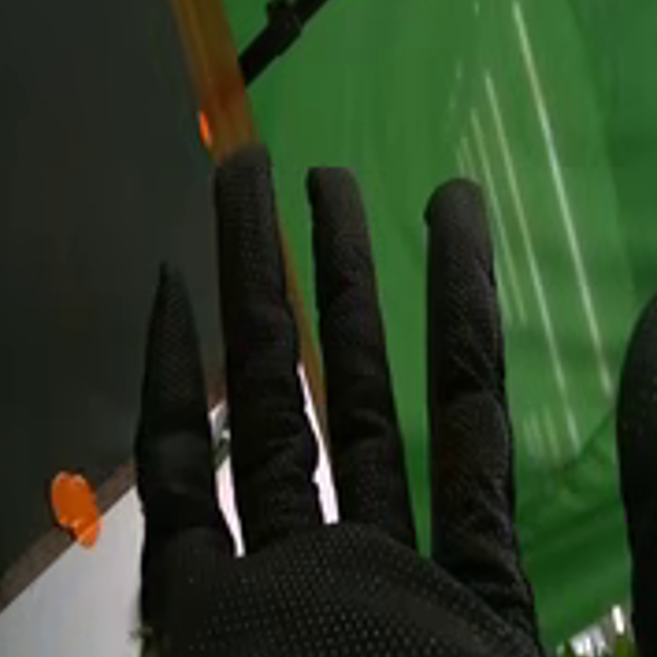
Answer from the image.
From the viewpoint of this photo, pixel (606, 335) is 45.2 in away.
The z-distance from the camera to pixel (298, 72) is 52.2 in.
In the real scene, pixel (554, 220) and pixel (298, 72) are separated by 31.3 in, point to point.
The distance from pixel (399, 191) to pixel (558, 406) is 22.6 in.
